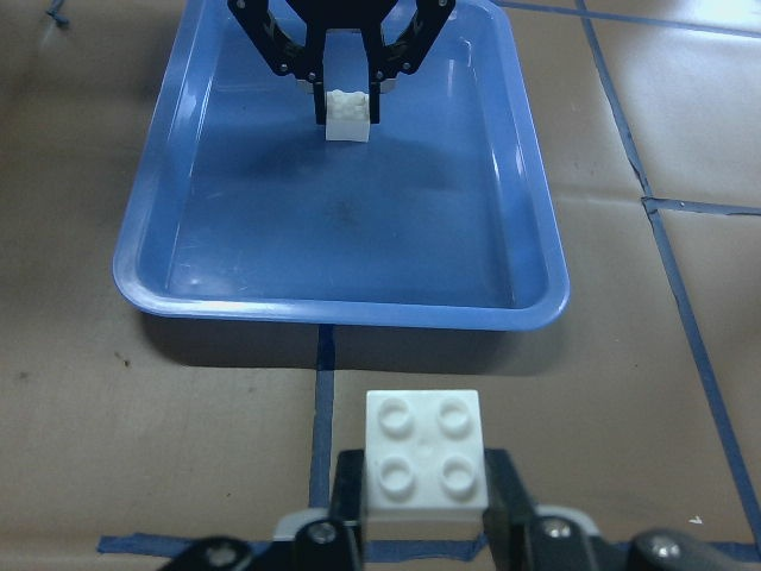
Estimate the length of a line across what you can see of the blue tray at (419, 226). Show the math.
Actual size ≈ 25.9 cm
Edge pixels: (144, 152), (541, 167)
Size in pixels = √((541 − 144)² + (167 − 152)²) = 397 px
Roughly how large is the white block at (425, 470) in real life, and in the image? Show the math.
Actual size ≈ 3.4 cm
Edge pixels: (425, 390), (425, 520)
Size in pixels = 520 − 390 = 130 px
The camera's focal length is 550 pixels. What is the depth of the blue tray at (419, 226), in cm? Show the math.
Depth = focal length × actual size / size in pixels = 550 × 25.9 / 397 = 35.9 cm
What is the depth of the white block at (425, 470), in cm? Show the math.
Depth = focal length × actual size / size in pixels = 550 × 3.4 / 130 = 14.4 cm
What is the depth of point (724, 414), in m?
0.336
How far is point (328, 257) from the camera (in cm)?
35.9
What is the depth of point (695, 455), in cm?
32.0
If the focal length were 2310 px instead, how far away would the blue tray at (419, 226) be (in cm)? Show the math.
Depth = focal length × actual size / size in pixels = 2310 × 25.9 / 397 = 150.7 cm
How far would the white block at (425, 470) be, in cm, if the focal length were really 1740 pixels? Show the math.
Depth = focal length × actual size / size in pixels = 1740 × 3.4 / 130 = 45.5 cm
